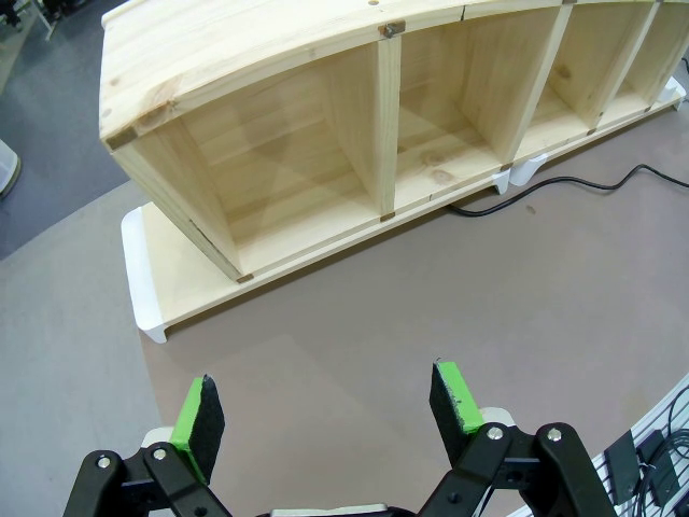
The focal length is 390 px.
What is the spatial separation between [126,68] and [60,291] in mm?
1720

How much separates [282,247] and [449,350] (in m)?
0.24

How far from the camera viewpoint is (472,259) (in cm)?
51.2

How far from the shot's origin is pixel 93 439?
1240 millimetres

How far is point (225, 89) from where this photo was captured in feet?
0.73

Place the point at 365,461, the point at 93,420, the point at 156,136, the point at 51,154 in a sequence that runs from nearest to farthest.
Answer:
the point at 156,136 → the point at 365,461 → the point at 93,420 → the point at 51,154

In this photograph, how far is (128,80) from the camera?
22.9 cm

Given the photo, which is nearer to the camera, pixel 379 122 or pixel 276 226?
pixel 379 122

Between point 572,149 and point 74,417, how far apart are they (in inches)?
73.47

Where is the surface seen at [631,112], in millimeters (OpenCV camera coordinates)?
(505, -267, 515)

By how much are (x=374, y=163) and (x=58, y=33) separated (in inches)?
133.70

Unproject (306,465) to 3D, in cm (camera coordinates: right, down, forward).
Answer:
(-4.6, 24.7, 43.3)

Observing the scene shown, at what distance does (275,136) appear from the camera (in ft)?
1.72

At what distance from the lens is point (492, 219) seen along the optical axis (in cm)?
53.1

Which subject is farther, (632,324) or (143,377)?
(143,377)

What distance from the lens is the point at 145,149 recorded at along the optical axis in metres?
0.25

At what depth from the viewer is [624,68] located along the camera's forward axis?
1.244ft

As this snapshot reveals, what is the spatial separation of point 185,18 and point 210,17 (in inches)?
1.01

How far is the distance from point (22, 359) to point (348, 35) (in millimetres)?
2032

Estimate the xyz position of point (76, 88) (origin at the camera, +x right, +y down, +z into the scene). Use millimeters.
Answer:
(-1583, -1039, 1755)

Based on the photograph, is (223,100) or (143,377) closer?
(223,100)

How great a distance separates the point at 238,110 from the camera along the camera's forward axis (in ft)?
1.50

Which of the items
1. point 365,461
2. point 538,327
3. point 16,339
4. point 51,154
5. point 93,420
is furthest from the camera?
point 51,154
